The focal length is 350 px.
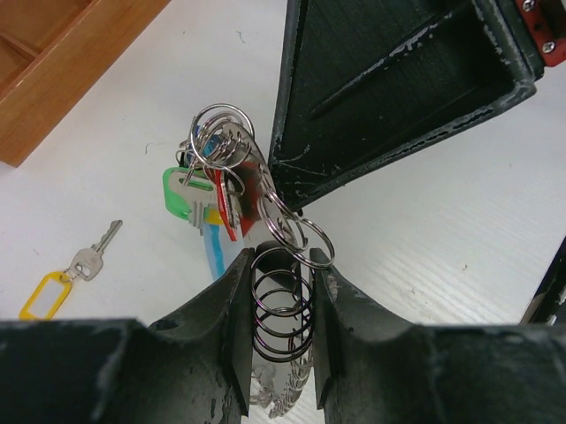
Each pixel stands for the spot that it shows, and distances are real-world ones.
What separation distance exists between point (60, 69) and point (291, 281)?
29.4 cm

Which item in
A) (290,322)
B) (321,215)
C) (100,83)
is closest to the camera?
(290,322)

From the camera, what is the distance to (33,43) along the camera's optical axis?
1.115 ft

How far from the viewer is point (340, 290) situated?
9.7 cm

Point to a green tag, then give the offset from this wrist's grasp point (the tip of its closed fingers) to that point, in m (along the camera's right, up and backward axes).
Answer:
(169, 186), offset (-0.052, 0.030, -0.007)

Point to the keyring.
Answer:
[281,309]

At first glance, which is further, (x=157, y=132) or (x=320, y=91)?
(x=157, y=132)

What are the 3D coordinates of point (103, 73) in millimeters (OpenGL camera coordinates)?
(-177, 132, -328)

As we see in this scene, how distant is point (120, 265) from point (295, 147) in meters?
0.212

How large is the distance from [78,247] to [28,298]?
52mm

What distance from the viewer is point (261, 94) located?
29.8 cm

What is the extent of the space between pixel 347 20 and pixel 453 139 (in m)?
0.207

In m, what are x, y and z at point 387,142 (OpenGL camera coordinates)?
(0.029, 0.020, -0.100)

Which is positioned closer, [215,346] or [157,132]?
[215,346]

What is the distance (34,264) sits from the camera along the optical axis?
0.276 m

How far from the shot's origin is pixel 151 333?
0.040 metres

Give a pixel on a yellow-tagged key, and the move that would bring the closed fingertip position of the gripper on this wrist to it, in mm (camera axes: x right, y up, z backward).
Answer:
[65, 281], offset (-169, -35, -113)

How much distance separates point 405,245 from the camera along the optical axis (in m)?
0.244

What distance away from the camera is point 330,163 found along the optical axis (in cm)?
11.1

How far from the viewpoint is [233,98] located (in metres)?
0.301
